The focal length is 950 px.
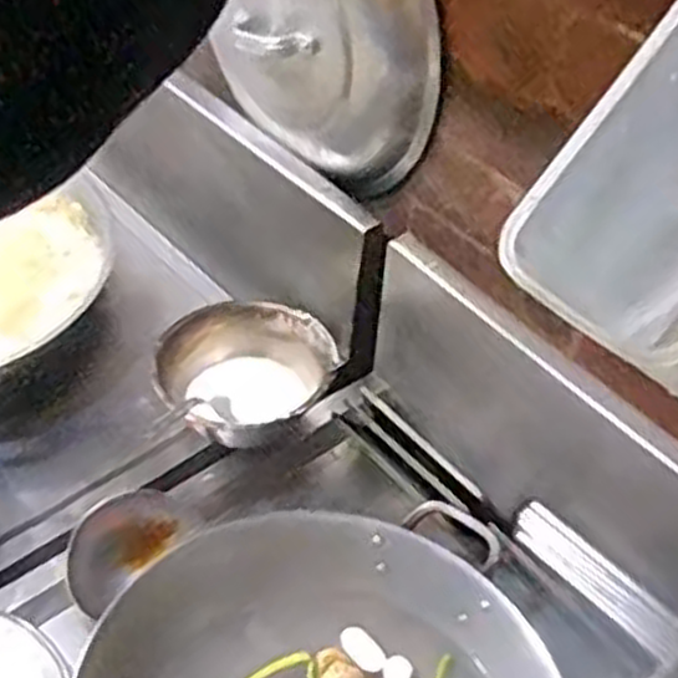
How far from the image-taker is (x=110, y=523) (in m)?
0.81

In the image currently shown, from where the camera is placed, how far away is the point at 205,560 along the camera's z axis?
0.74m

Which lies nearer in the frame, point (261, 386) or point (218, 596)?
point (218, 596)

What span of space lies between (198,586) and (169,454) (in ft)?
0.73

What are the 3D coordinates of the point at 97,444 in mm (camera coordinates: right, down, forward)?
(-249, 108, 955)

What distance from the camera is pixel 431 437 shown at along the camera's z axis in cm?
96.1

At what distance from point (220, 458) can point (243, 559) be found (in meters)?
0.20

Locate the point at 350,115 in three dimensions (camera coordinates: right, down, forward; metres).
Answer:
(0.009, -0.211, 0.935)

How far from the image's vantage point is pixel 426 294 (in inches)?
36.56

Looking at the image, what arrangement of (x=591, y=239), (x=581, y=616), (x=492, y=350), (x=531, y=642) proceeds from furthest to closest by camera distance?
(x=492, y=350) > (x=581, y=616) > (x=531, y=642) > (x=591, y=239)

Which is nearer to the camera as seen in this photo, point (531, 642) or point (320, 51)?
point (531, 642)

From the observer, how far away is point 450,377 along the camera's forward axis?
94.0 cm

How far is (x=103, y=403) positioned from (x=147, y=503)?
183mm

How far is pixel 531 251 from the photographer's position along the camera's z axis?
0.38 m

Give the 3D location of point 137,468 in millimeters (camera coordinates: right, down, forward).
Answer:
(-202, 129, 929)

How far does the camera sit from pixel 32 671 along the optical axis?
76.3 cm

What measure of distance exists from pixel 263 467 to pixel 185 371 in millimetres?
130

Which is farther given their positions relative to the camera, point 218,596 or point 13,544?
point 13,544

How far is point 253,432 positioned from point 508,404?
9.55 inches

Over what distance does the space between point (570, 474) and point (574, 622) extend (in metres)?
0.14

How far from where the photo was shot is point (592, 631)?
2.656ft

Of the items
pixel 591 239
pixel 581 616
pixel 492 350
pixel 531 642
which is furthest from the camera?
pixel 492 350

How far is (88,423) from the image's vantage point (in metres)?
0.97
